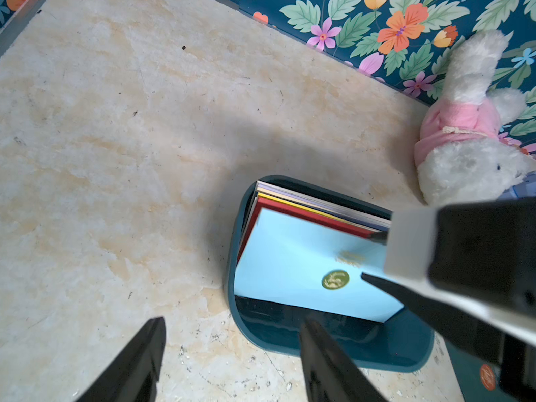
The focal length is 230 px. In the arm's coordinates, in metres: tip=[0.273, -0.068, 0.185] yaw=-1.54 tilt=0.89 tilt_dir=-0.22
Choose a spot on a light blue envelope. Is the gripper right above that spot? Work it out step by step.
Light blue envelope: at (292, 253)
Spot straight below the gripper: (191, 310)
Error right in the picture ≈ 0.077 m
Error up in the picture ≈ 0.046 m
Picture right, in the arm's axes = (cos(yaw), sin(yaw)) = (cos(-1.54), sin(-1.54)) = (0.031, -1.000)
Picture up, in the arm's axes = (-sin(yaw), cos(yaw)) = (1.000, 0.031)
Move = error right * picture right + error up * picture up = 0.077 * (0.031, -1.000) + 0.046 * (1.000, 0.031) = (0.048, -0.076) m
Goal = tip + move = (0.273, -0.068) + (0.048, -0.076) = (0.321, -0.144) m
Distance to move = sqrt(0.048^2 + (-0.076)^2) = 0.090 m
Lined up (within 0.02 m)? 0.090 >= 0.02, so no
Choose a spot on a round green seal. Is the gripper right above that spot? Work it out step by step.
Round green seal: at (335, 280)
Spot straight below the gripper: (191, 310)
Error right in the picture ≈ 0.134 m
Error up in the picture ≈ 0.026 m
Picture right, in the arm's axes = (cos(yaw), sin(yaw)) = (cos(-1.54), sin(-1.54)) = (0.031, -1.000)
Picture up, in the arm's axes = (-sin(yaw), cos(yaw)) = (1.000, 0.031)
Move = error right * picture right + error up * picture up = 0.134 * (0.031, -1.000) + 0.026 * (1.000, 0.031) = (0.030, -0.133) m
Goal = tip + move = (0.273, -0.068) + (0.030, -0.133) = (0.303, -0.201) m
Distance to move = sqrt(0.030^2 + (-0.133)^2) = 0.136 m
Lined up (within 0.02 m)? 0.136 >= 0.02, so no
